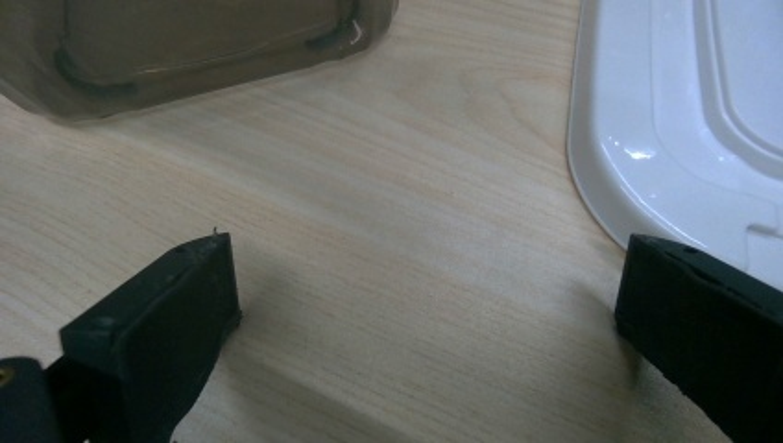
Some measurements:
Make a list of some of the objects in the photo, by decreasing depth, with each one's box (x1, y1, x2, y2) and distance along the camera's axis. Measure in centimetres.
brown translucent plastic container: [0, 0, 397, 120], 13.3 cm
white plastic lid: [569, 0, 783, 288], 11.2 cm

